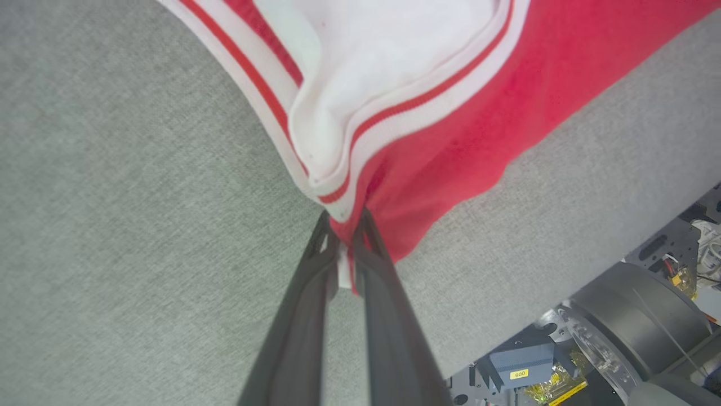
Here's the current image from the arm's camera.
- Is the point at x=173, y=129 more in the foreground than the point at x=667, y=257? Write 1 for yes and 0 for no.
= 1
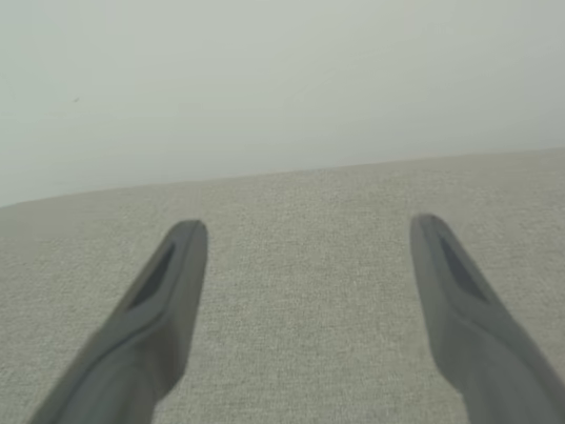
- Is the point at x=545, y=273 more in the foreground than the point at x=445, y=271? Write 1 for yes and 0 for no.
= 0
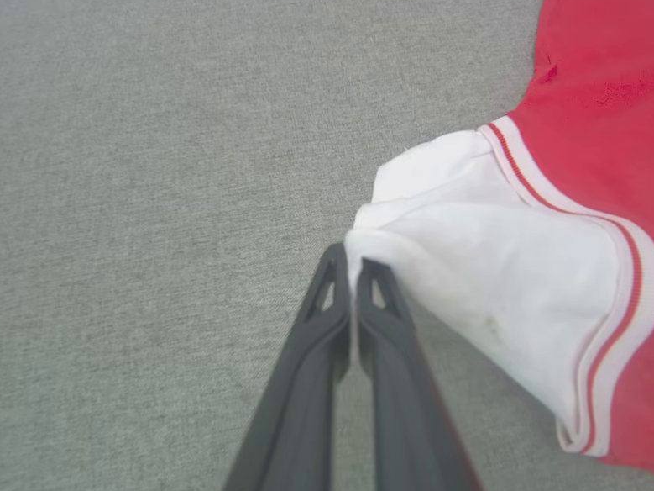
- Is the point at x=217, y=3 more in the foreground than the point at x=83, y=117? Write 1 for yes and 0 for no.
= 0
